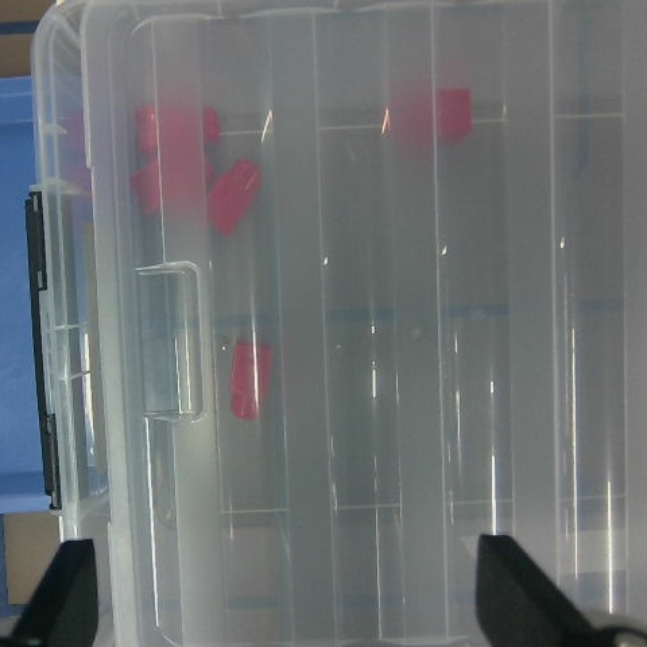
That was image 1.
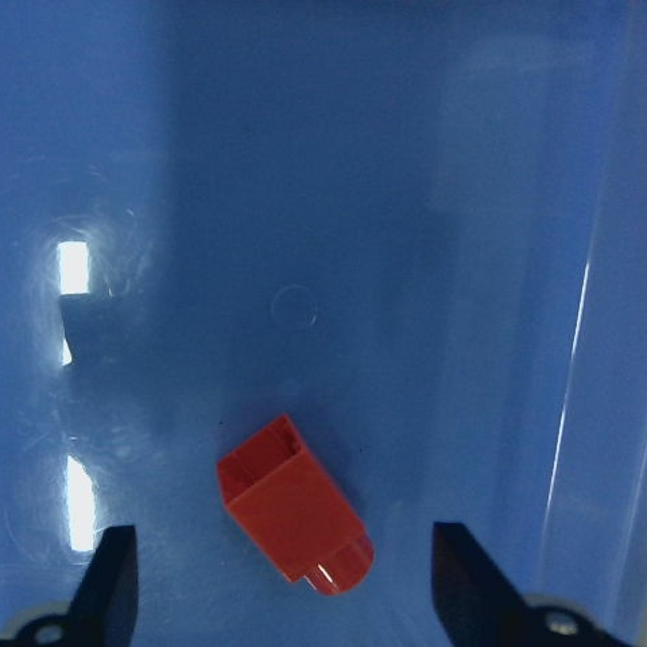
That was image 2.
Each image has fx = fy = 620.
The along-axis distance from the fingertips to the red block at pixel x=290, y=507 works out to 4 centimetres.
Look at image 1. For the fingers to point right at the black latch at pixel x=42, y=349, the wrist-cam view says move up.
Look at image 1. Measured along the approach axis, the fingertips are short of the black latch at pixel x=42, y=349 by 17 centimetres.
